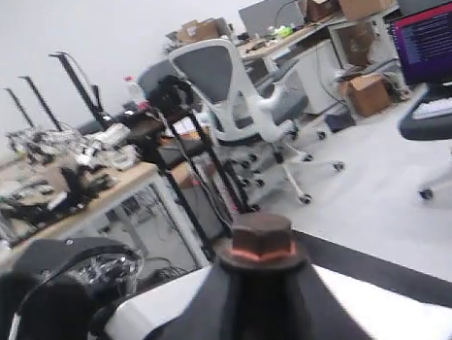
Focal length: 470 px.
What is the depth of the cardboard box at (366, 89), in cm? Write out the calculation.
True size ≈ 28.3 cm
Endpoints: (362, 76), (374, 113)
Size in pixels = sqrt((374 - 362)^2 + (113 - 76)^2) = 39 px
Distance = focal length * true size / size in pixels = 470 * 28.3 / 39 = 341.1 cm
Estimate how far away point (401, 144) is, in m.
2.879
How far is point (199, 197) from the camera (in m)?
2.645
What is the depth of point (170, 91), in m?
2.231
